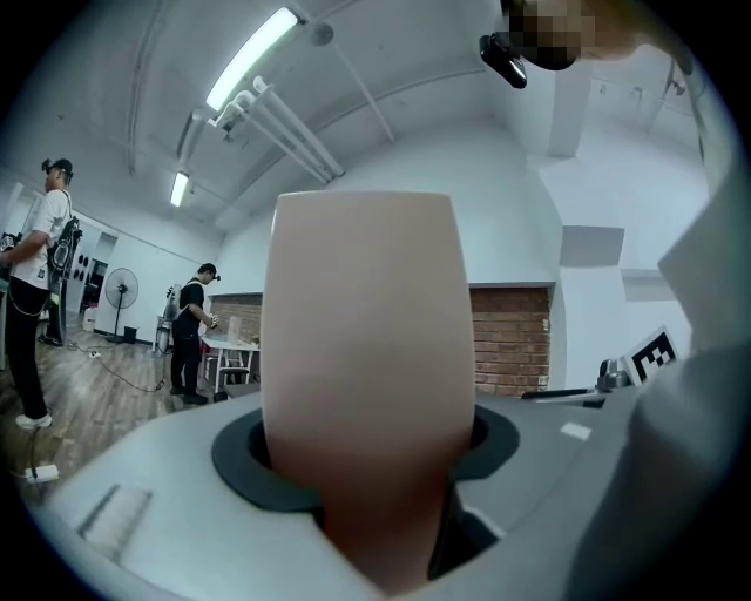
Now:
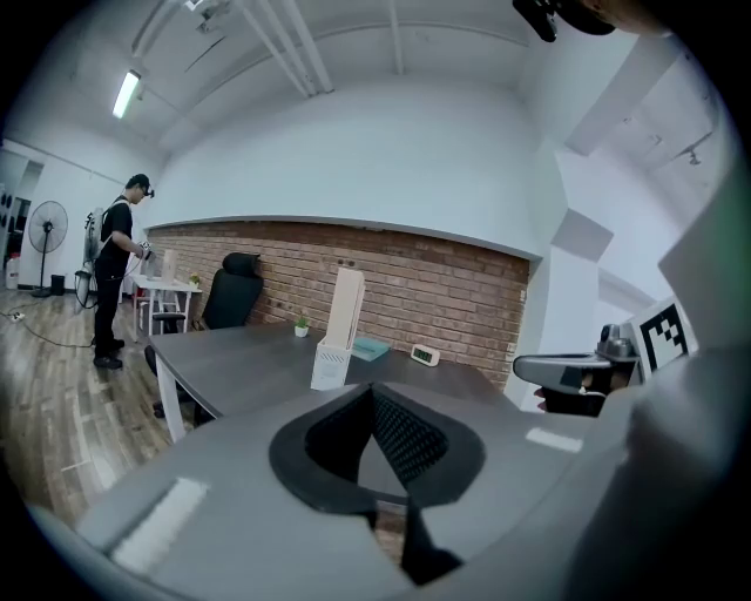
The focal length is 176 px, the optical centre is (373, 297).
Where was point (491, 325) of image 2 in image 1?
[516, 362]
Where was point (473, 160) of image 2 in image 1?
[467, 208]
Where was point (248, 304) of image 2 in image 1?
hidden
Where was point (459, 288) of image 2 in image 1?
[478, 331]
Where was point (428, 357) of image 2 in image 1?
hidden
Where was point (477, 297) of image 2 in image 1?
[497, 336]
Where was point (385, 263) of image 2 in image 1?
hidden
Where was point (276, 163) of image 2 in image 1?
hidden
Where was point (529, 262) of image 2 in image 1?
[546, 289]
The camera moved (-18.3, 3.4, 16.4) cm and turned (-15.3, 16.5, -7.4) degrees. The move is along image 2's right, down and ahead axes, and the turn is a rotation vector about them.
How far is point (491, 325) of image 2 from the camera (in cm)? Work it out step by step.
Match in image 1: (516, 362)
Lens distortion: too large to triangulate
Depth by eye ~ 90.1 cm
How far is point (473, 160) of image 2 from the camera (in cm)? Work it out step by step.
Match in image 1: (467, 208)
Lens distortion: too large to triangulate
Depth by eye ~ 82.6 cm
